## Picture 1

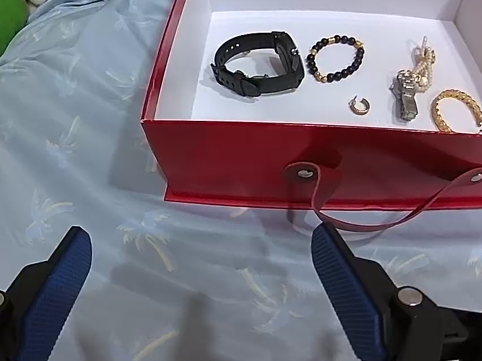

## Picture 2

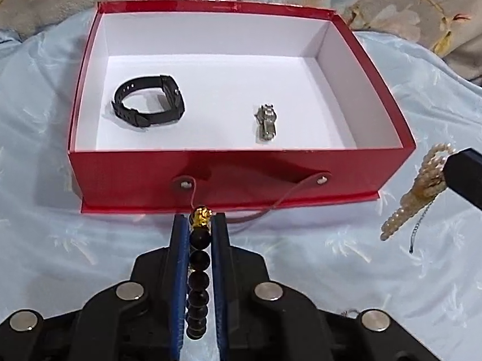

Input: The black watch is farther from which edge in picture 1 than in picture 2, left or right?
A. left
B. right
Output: A.
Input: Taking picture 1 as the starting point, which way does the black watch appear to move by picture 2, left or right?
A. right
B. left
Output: B.
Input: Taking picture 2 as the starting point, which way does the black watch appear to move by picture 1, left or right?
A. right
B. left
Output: A.
